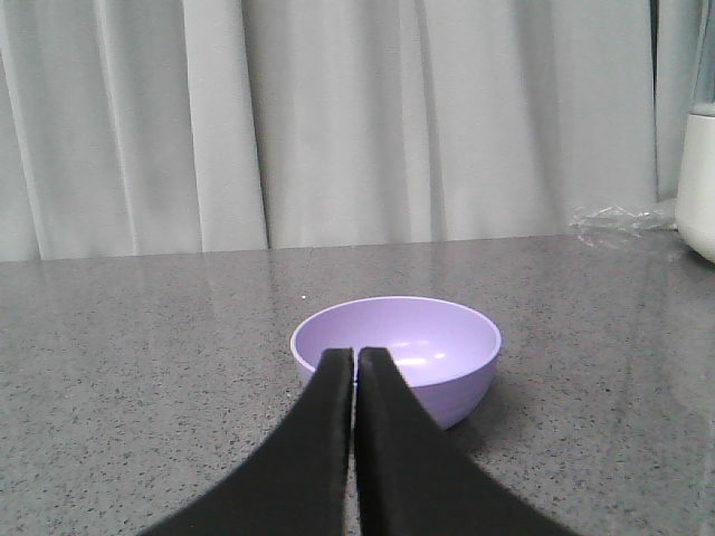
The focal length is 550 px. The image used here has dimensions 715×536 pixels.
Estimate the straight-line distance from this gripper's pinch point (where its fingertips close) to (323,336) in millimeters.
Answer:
275

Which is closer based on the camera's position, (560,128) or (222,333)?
(222,333)

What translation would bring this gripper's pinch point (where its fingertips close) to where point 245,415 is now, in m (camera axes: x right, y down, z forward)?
(-0.076, 0.083, 0.261)

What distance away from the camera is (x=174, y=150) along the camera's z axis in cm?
77.1

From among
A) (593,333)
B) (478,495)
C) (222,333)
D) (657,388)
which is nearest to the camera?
(478,495)

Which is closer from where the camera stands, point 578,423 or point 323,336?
point 578,423

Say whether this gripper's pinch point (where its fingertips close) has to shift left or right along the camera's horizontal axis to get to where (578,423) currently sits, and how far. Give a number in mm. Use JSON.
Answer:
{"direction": "right", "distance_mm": 139}

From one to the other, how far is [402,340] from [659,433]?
0.170 meters

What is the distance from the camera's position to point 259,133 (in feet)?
2.514

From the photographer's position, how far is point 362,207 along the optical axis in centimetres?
79.2

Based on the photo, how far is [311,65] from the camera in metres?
0.756

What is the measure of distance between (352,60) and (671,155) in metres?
0.449

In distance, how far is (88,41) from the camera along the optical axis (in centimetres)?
74.3

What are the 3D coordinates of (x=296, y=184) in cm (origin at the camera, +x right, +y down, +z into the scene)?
(-8.6, -9.3, 79.1)

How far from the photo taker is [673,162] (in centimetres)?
76.7

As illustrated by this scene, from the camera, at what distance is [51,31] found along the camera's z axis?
0.728m

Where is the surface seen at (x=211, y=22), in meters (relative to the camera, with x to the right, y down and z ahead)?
(-0.184, -0.287, 0.711)

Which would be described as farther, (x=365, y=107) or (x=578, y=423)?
(x=365, y=107)

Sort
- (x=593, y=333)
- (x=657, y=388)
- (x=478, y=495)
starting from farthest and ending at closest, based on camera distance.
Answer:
1. (x=593, y=333)
2. (x=657, y=388)
3. (x=478, y=495)

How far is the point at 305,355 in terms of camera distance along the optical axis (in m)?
0.365

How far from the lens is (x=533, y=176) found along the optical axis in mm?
776

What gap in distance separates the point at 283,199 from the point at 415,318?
43.0 cm

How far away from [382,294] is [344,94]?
0.996 ft

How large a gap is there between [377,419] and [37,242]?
0.850 metres

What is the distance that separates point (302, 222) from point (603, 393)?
0.503 metres

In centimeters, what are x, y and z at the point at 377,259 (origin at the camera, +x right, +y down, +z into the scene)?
(2.6, 1.2, 72.2)

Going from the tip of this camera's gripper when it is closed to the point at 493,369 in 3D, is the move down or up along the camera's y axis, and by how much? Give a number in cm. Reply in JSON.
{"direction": "down", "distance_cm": 4.0}
